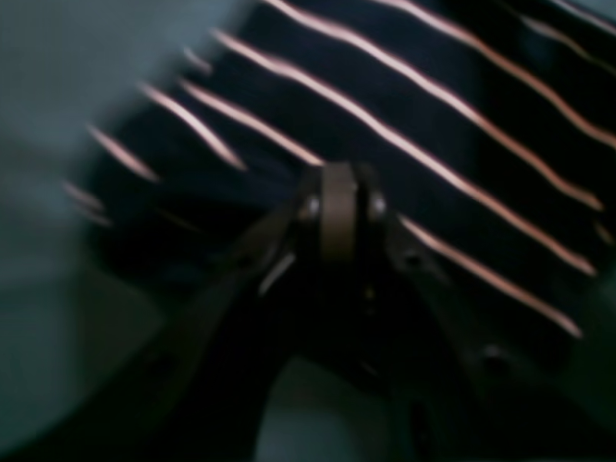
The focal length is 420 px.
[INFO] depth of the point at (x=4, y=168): 22.4cm
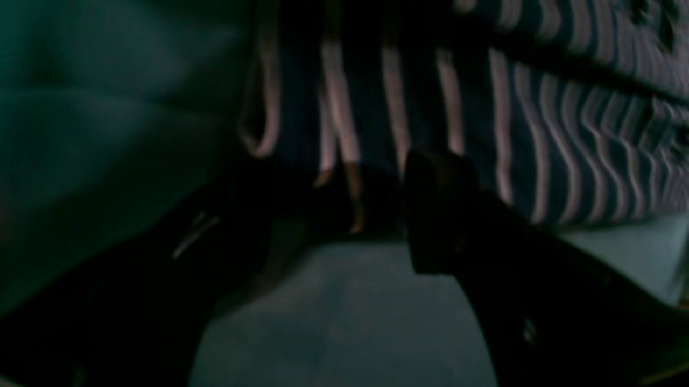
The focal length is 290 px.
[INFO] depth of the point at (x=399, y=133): 12.3cm
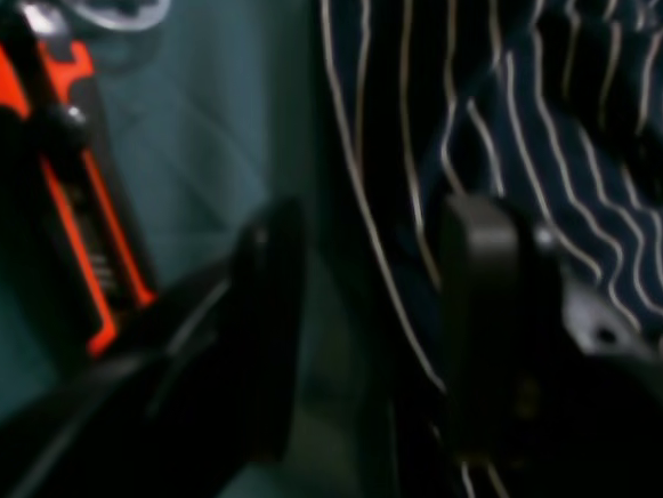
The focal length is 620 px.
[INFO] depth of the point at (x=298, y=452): 24.1cm
